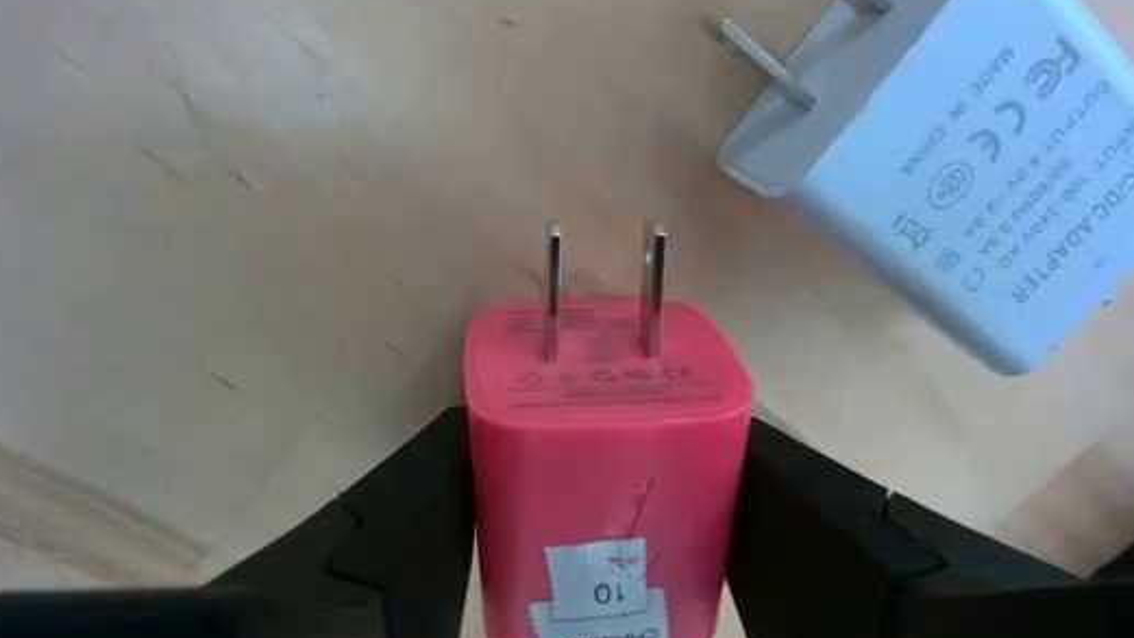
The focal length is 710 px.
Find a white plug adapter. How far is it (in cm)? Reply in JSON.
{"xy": [978, 144], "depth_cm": 8.0}
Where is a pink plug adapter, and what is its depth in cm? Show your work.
Position in the image: (606, 491)
Edges: (470, 452), (748, 436)
Span in the image = √((748 - 470)² + (452 - 436)²) = 278 px
Actual span ≈ 3.2 cm
Distance = focal length · actual span / span in the image = 710 · 3.2 / 278 = 8.2 cm
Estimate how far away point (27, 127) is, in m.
0.089
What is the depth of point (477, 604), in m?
0.127
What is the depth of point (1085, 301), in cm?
9.1
